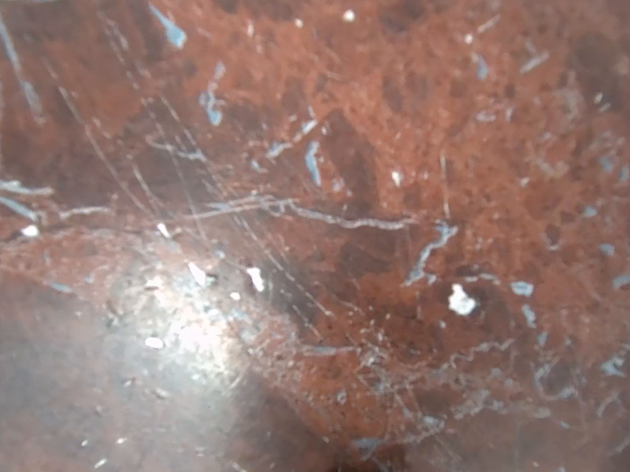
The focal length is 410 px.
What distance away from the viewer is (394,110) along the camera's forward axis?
7.7 centimetres

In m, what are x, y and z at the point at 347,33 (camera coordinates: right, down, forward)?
(0.006, -0.034, 0.076)

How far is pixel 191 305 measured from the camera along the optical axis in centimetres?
8.8

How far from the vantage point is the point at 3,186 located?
0.087 metres

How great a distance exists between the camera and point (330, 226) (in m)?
0.082

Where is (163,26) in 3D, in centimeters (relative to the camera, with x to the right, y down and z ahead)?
(-2.6, -3.4, 7.9)

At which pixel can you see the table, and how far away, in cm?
(234, 182), 8.2 cm

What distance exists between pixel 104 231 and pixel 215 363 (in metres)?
0.033

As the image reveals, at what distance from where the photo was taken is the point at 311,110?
79mm

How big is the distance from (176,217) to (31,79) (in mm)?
33

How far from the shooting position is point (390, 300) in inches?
3.29

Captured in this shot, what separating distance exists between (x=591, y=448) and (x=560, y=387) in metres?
0.018

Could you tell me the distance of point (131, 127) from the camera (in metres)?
0.082

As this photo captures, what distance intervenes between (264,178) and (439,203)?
34 millimetres

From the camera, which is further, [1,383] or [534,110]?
[1,383]

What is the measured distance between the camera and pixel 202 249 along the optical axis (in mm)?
85
